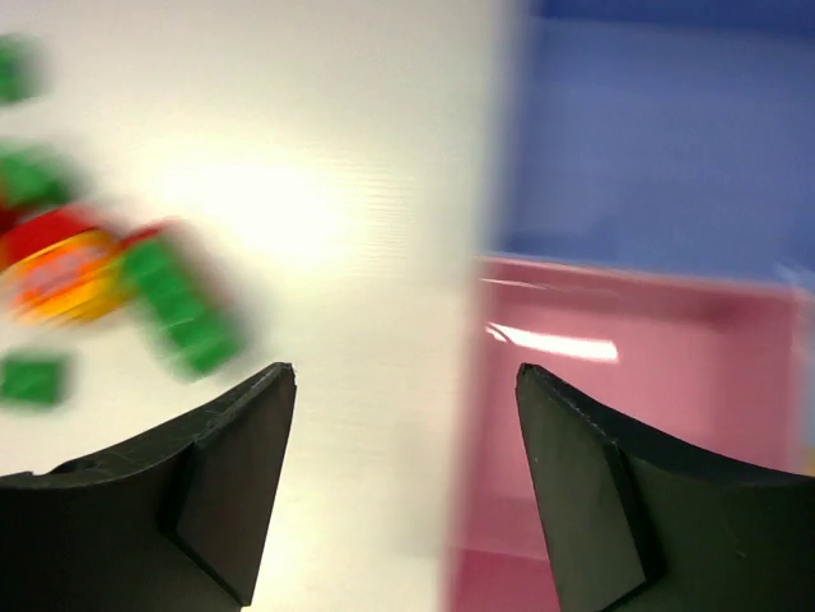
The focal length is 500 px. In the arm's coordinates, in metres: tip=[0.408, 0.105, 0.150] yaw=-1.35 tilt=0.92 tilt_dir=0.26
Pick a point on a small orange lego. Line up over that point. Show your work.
Small orange lego: at (64, 262)
Spot straight below the gripper: (418, 355)
Gap right in the image ~ -0.198 m
Gap up in the image ~ 0.053 m
Image right, in the arm's axes = (cos(yaw), sin(yaw)) = (cos(-1.35), sin(-1.35)) = (0.219, -0.976)
Image up, in the arm's axes = (-sin(yaw), cos(yaw)) = (0.976, 0.219)
Move = gap right * image right + gap up * image up = -0.198 * (0.219, -0.976) + 0.053 * (0.976, 0.219) = (0.008, 0.205) m
Target = tip + move = (0.408, 0.105) + (0.008, 0.205) = (0.416, 0.310) m
Distance to move = sqrt(0.008**2 + 0.205**2) = 0.205 m
Lined up to begin with (within 0.02 m)? 0.205 >= 0.02, so no
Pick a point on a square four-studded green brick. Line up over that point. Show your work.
Square four-studded green brick: at (32, 376)
Spot straight below the gripper: (418, 355)
Gap right in the image ~ -0.229 m
Gap up in the image ~ -0.013 m
Image right, in the arm's axes = (cos(yaw), sin(yaw)) = (cos(-1.35), sin(-1.35)) = (0.219, -0.976)
Image up, in the arm's axes = (-sin(yaw), cos(yaw)) = (0.976, 0.219)
Move = gap right * image right + gap up * image up = -0.229 * (0.219, -0.976) + (-0.013) * (0.976, 0.219) = (-0.063, 0.221) m
Target = tip + move = (0.408, 0.105) + (-0.063, 0.221) = (0.345, 0.326) m
Distance to move = sqrt((-0.063)**2 + 0.221**2) = 0.230 m
Lined up to begin with (within 0.02 m)? 0.230 >= 0.02, so no
